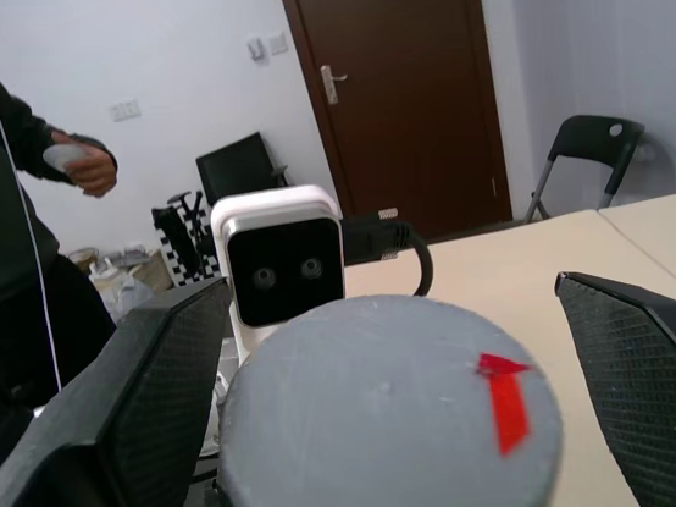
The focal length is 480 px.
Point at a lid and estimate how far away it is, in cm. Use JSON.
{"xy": [384, 417], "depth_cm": 6.6}
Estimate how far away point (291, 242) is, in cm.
16.8
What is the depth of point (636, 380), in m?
0.07
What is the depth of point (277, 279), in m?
0.17
